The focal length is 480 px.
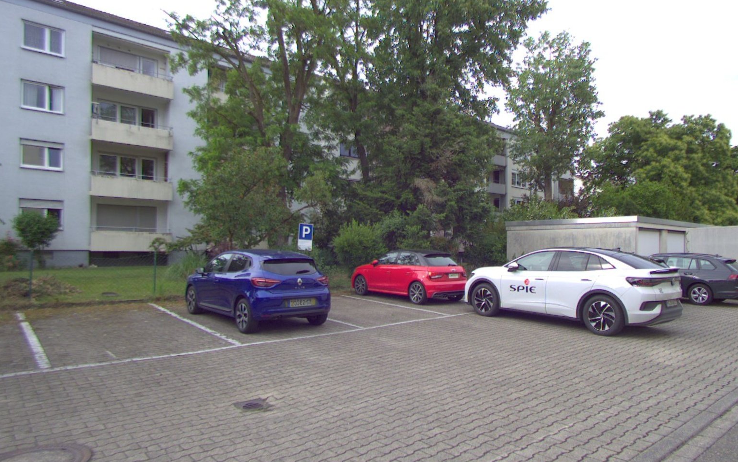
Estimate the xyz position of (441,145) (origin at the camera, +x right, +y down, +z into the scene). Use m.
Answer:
(2.83, -3.19, 18.47)

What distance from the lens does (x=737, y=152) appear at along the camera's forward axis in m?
44.3

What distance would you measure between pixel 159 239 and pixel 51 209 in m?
8.40

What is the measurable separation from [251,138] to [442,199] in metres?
8.14

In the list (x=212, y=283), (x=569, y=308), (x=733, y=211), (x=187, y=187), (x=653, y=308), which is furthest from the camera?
(x=733, y=211)

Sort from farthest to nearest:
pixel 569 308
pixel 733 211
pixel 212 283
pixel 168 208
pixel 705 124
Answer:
pixel 705 124, pixel 733 211, pixel 168 208, pixel 212 283, pixel 569 308

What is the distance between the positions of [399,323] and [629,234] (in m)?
12.1

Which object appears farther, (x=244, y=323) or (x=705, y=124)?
(x=705, y=124)

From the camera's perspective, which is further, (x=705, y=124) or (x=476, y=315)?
(x=705, y=124)

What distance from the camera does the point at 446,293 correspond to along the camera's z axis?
1263 cm

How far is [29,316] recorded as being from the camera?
9777mm

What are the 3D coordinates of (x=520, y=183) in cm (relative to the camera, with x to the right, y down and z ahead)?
(1619, -485, 5021)

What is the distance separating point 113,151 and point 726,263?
28.6 m

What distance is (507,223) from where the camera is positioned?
21.5m

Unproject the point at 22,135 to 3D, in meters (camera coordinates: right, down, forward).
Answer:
(-16.55, -4.36, 23.98)

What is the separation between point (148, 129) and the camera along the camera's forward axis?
2690 centimetres

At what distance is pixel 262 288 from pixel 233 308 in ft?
3.25

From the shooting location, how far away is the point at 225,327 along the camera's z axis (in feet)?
29.7

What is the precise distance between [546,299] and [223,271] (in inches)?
256

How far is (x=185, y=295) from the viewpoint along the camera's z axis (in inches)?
431

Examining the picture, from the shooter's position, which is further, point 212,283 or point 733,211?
point 733,211

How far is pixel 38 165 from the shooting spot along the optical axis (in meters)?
28.2

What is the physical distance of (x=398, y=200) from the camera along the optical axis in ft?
60.5
